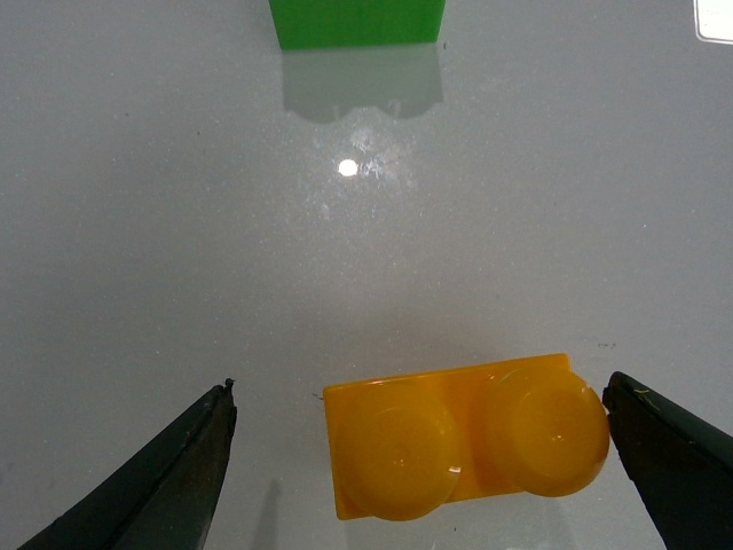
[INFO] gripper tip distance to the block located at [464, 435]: 0.7 in
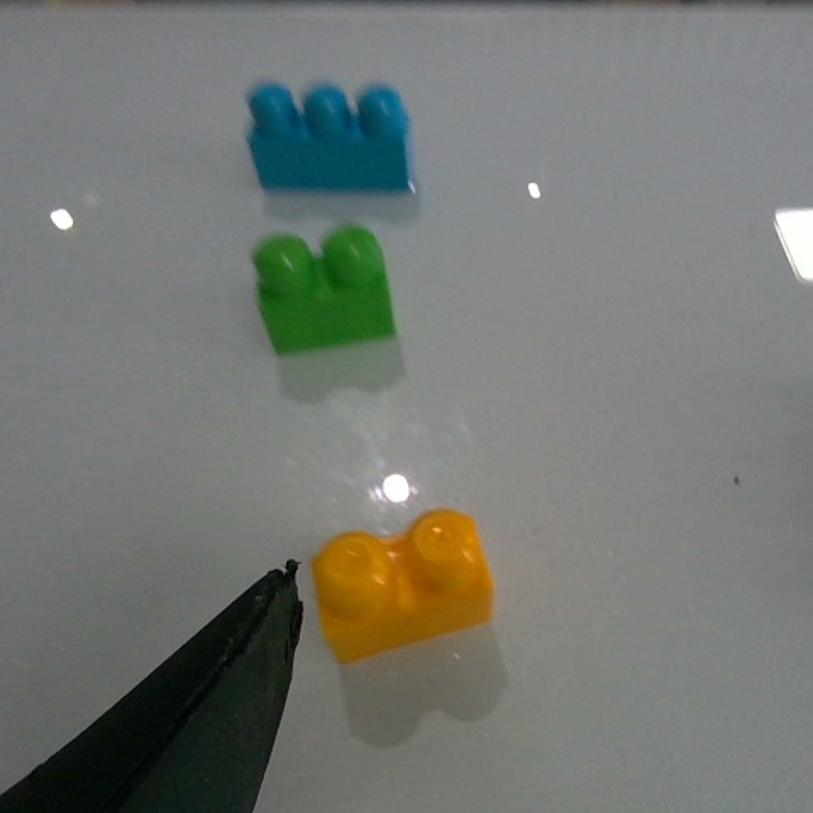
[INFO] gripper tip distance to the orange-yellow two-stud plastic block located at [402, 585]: 5.8 in
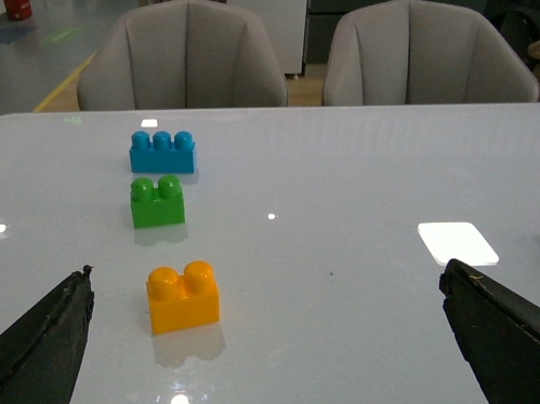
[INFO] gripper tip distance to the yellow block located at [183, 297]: 11.7 in
